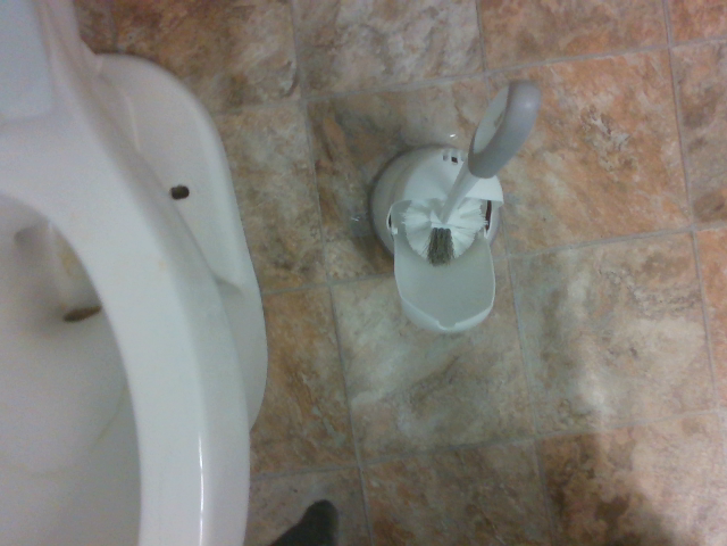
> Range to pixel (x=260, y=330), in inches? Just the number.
28.4
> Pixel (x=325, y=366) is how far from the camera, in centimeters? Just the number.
73.1
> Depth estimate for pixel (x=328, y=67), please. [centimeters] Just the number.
72.9
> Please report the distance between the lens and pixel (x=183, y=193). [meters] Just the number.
0.715
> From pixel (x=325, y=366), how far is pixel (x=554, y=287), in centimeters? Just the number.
25.5
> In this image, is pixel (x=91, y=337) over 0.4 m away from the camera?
yep
